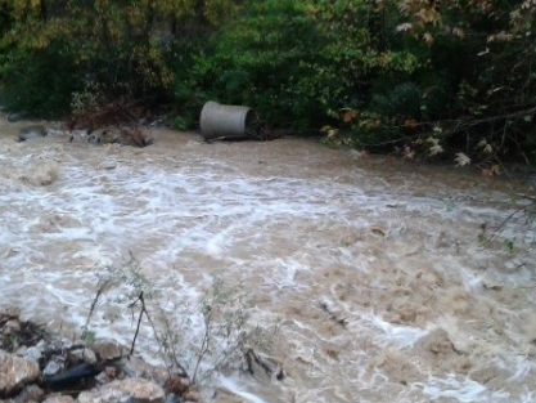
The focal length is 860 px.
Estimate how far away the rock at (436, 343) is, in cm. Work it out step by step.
Edges: (414, 346), (455, 346)
Actual span ≈ 31.1 cm
Apparent span = 455 - 414 = 41 px
Distance = focal length * actual span / apparent span = 860 * 31.1 / 41 = 652.3 cm
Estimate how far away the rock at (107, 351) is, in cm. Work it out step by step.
Edges: (93, 350), (127, 348)
Actual span ≈ 24.6 cm
Apparent span = sqrt((127 - 93)^2 + (350 - 348)^2) = 34 px
Distance = focal length * actual span / apparent span = 860 * 24.6 / 34 = 622.2 cm
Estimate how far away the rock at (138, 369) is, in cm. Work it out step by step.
Edges: (121, 362), (154, 368)
Actual span ≈ 23.4 cm
Apparent span = sqrt((154 - 121)^2 + (368 - 362)^2) = 34 px
Distance = focal length * actual span / apparent span = 860 * 23.4 / 34 = 591.9 cm
